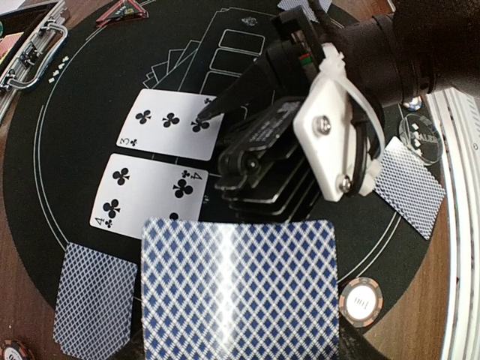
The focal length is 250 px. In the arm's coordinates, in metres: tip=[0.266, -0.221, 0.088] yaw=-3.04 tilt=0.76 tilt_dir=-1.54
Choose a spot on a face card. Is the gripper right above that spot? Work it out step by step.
Face card: at (139, 189)
Going straight down, the gripper lands at: (249, 318)
Error right in the picture: about -0.080 m
Error up in the picture: about 0.077 m
Picture right, in the arm's axes = (cos(yaw), sin(yaw)) = (cos(-3.04), sin(-3.04)) = (-0.995, -0.101)
Picture up, in the arm's axes = (-sin(yaw), cos(yaw)) = (0.101, -0.995)
Move = error right * picture right + error up * picture up = -0.080 * (-0.995, -0.101) + 0.077 * (0.101, -0.995) = (0.087, -0.069) m
Goal = tip + move = (0.266, -0.221) + (0.087, -0.069) = (0.353, -0.290) m
Distance to move = sqrt(0.087^2 + (-0.069)^2) = 0.111 m
Lined up (within 0.02 m)? 0.111 >= 0.02, so no
